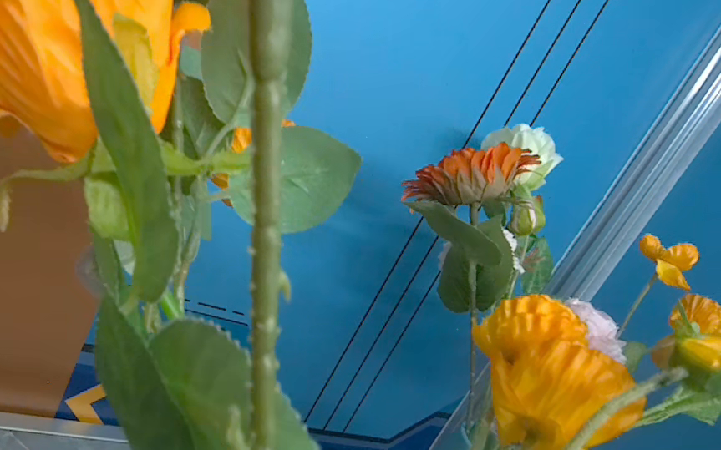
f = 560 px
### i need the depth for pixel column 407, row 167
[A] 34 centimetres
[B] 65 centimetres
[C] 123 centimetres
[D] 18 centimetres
B

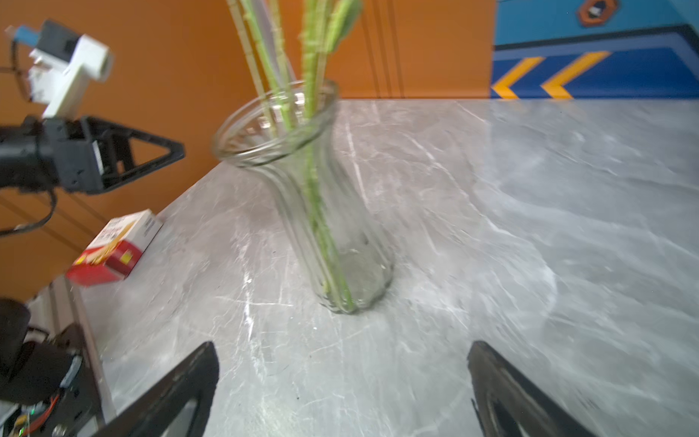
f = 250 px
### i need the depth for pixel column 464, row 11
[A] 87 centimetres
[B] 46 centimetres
B

